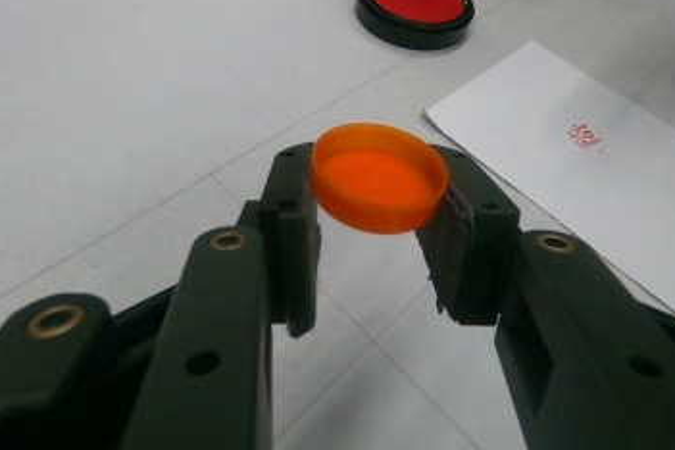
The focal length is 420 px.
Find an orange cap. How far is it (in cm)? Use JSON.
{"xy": [377, 177], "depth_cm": 7.9}
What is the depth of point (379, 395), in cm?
13.1
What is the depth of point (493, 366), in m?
0.140
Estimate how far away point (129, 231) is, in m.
0.151
